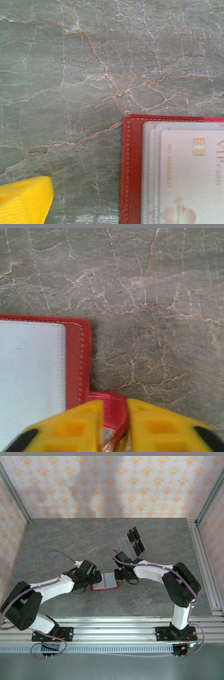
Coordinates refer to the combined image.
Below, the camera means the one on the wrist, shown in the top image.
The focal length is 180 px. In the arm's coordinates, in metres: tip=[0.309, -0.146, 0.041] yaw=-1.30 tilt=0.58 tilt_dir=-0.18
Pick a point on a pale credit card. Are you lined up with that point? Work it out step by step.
Pale credit card: pixel (195, 173)
Where the gripper would land: (130, 167)
Error right in the picture ~ 0.049 m
Error up in the picture ~ -0.007 m
Picture right, in the arm's axes = (cos(yaw), sin(yaw)) = (cos(-1.30), sin(-1.30)) = (0.267, -0.964)
Picture up, in the arm's axes = (-sin(yaw), cos(yaw)) = (0.964, 0.267)
Move = error right * picture right + error up * picture up = 0.049 * (0.267, -0.964) + (-0.007) * (0.964, 0.267) = (0.006, -0.049) m
New position = tip + move = (0.309, -0.146) + (0.006, -0.049) = (0.315, -0.195) m
Distance to move = sqrt(0.006**2 + (-0.049)**2) = 0.049 m
Lined up (within 0.02 m)? 0.049 >= 0.02, so no
